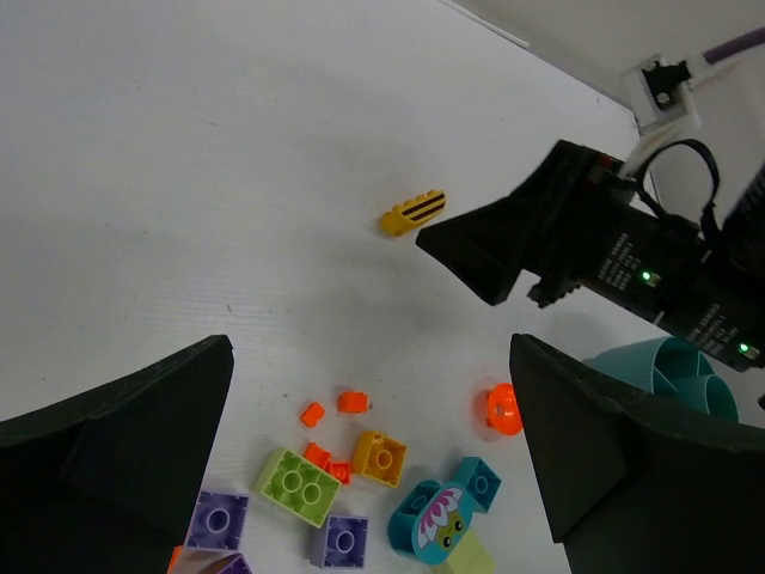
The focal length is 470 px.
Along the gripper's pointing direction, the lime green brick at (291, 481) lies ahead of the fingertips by 15 mm.
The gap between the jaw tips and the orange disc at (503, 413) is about 307 mm.
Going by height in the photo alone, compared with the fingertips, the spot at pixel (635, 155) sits higher.
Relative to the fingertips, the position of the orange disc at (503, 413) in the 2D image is lower.
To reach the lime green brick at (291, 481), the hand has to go left.
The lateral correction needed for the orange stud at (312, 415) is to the left.
